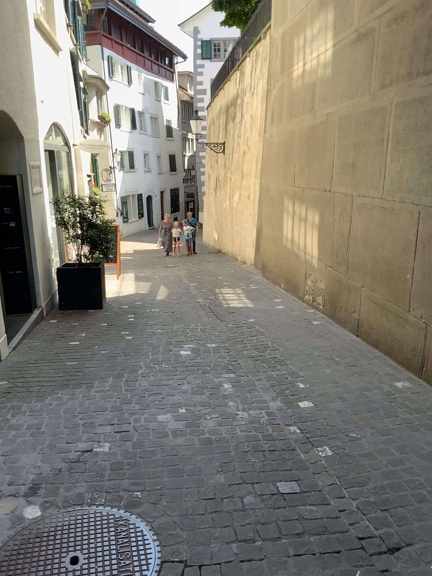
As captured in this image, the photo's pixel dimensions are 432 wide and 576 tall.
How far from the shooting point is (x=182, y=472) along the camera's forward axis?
2670 millimetres

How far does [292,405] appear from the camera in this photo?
3.52 meters

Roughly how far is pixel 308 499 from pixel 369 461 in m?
0.52

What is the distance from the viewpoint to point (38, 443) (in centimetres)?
296

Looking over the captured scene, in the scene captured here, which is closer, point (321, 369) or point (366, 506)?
point (366, 506)

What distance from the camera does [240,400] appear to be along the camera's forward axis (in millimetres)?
3617

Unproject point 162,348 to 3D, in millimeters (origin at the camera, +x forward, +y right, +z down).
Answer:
(4812, -551, 627)

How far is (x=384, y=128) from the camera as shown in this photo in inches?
170

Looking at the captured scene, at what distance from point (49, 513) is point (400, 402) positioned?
7.96 feet

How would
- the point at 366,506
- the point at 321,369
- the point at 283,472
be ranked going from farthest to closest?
1. the point at 321,369
2. the point at 283,472
3. the point at 366,506

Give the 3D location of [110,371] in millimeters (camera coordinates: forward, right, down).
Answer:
(4180, -930, 741)

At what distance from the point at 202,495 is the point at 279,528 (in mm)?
442

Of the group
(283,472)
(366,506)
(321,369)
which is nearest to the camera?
(366,506)

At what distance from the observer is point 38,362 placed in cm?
439

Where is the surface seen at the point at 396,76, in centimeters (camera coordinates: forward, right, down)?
(410, 153, -180)

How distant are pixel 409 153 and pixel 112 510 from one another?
334 cm

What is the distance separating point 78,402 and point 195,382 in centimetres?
94

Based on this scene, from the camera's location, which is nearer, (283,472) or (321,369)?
(283,472)

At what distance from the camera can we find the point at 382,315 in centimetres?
445

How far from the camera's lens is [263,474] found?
2.66 m

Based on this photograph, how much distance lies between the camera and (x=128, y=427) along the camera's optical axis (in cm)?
316

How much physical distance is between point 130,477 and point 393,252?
2.88 metres
